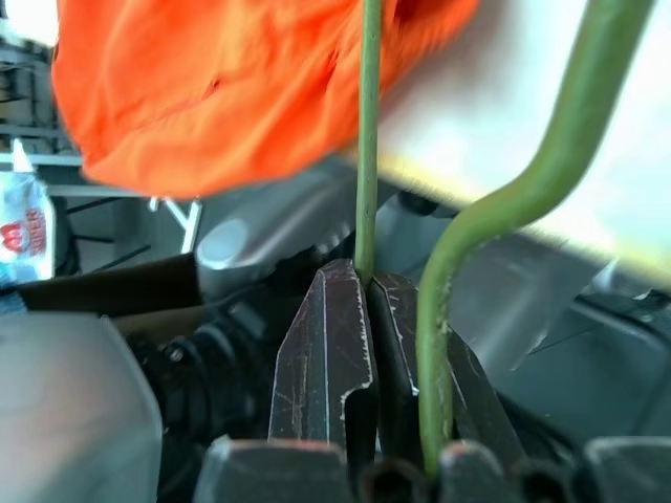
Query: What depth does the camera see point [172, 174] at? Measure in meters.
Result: 0.205m
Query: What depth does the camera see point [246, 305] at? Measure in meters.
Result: 0.360m
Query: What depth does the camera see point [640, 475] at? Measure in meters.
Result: 0.046m
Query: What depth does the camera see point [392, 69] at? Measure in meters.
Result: 0.125m
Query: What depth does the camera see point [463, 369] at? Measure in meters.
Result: 0.062m
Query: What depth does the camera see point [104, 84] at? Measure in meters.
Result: 0.237m
